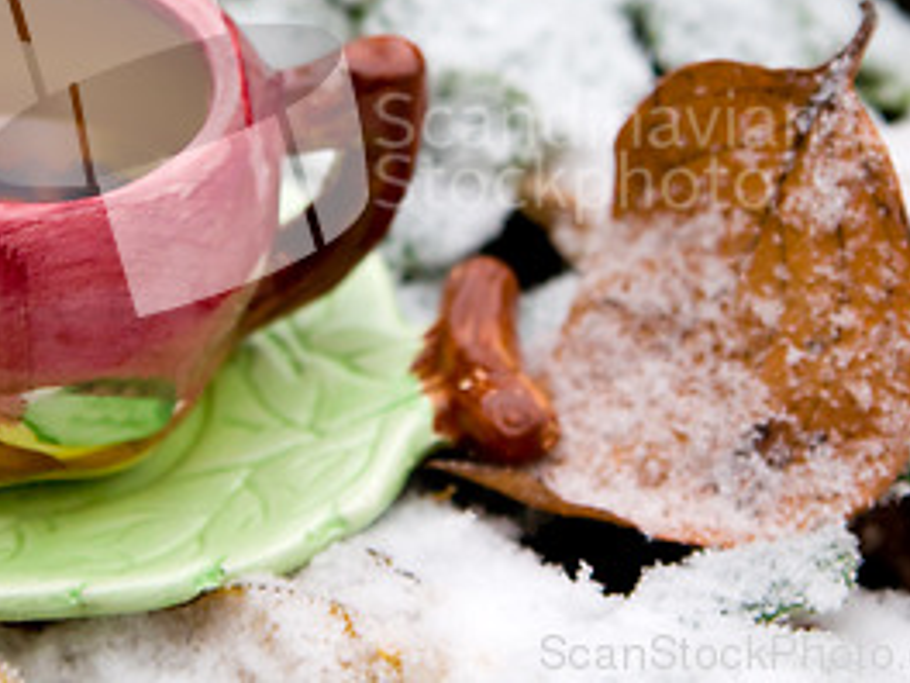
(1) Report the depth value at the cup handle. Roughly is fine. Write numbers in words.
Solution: Thirty-eight centimetres.
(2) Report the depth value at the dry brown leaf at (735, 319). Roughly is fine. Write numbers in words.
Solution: Thirty-nine centimetres.
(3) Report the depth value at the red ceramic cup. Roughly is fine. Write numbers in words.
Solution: Thirty-five centimetres.
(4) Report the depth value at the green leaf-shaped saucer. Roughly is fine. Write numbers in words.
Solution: Thirty-seven centimetres.
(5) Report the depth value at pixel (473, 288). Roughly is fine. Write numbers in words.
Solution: Forty-one centimetres.
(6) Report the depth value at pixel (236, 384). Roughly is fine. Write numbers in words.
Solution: Forty-one centimetres.
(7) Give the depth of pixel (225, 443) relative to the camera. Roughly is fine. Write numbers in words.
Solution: Thirty-nine centimetres.
